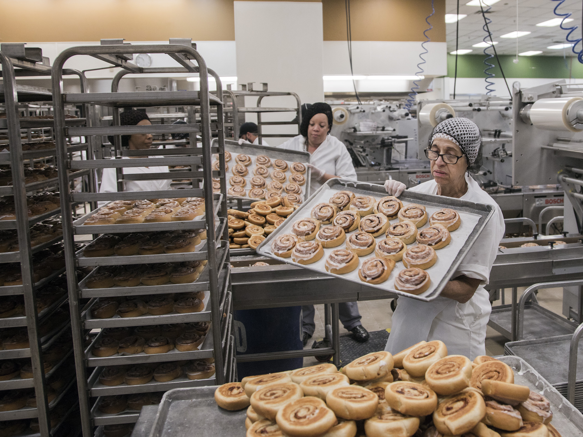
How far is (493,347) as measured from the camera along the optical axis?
3.62 metres

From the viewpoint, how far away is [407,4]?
7297 millimetres

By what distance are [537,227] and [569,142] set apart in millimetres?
3022

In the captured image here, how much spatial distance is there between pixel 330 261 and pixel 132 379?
2.66 feet

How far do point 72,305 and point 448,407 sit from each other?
122 centimetres

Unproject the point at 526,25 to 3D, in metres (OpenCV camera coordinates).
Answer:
(5.39, -4.42, 10.26)

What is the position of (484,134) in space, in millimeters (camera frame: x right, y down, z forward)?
(2144, -932, 4972)

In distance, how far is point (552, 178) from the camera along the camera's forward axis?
3.02 meters

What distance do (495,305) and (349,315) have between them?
4.41 feet

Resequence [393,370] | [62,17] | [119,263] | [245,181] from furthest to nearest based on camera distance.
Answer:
[62,17] → [245,181] → [119,263] → [393,370]

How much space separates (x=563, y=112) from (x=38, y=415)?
273 cm

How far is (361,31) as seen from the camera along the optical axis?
732cm

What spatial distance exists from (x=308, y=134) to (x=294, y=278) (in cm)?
144

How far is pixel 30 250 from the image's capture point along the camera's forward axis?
153 cm

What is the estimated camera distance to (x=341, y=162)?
11.5ft

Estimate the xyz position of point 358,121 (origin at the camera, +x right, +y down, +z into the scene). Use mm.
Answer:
(839, -1225, 5636)

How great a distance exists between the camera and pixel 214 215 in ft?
5.17

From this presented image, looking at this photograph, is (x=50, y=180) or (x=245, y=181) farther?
(x=245, y=181)

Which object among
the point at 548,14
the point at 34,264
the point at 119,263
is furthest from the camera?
the point at 548,14

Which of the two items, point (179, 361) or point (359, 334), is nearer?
point (179, 361)

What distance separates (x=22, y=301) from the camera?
67.3 inches

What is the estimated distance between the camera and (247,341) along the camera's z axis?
117 inches

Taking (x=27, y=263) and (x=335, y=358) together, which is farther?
(x=335, y=358)
